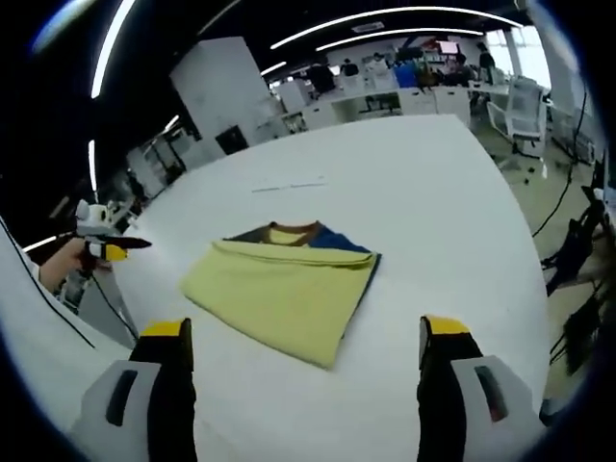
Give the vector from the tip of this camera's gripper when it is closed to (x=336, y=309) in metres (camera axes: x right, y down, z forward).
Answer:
(0.029, 0.047, 0.124)

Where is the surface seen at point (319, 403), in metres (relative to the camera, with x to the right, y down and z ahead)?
(0.015, 0.192, 0.167)

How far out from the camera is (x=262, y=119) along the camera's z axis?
8.281ft

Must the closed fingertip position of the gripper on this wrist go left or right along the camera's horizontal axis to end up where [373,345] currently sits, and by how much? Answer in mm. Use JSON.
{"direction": "right", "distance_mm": 68}

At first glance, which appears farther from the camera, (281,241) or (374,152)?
(374,152)

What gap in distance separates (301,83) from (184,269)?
2619mm

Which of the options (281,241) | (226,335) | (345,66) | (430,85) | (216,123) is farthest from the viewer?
(345,66)

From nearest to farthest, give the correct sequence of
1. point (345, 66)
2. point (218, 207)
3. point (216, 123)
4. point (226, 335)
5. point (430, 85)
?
1. point (226, 335)
2. point (218, 207)
3. point (430, 85)
4. point (216, 123)
5. point (345, 66)

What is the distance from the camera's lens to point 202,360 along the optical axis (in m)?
0.252

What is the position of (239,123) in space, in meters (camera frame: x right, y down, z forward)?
(-1.045, -1.709, 2.795)

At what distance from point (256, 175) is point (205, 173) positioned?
0.772 m

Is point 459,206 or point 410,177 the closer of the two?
point 459,206

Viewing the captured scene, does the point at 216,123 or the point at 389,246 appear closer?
the point at 389,246

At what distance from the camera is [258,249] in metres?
0.395

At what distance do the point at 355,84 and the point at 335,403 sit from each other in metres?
2.486

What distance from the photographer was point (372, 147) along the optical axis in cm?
59.9

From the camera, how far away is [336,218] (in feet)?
1.310

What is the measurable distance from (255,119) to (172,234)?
277.1cm

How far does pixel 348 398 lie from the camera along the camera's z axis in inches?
6.35

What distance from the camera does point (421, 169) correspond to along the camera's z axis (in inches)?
16.40

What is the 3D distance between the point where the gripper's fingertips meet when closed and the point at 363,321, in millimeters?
131

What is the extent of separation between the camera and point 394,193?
0.388m

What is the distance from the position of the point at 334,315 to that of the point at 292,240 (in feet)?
0.600

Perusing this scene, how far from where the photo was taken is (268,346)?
0.811ft

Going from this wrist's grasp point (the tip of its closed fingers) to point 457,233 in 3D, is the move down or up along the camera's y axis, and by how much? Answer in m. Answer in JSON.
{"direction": "up", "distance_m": 0.052}

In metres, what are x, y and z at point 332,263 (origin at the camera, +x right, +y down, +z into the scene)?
(0.041, 0.048, 0.302)

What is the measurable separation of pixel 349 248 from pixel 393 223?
0.302 ft
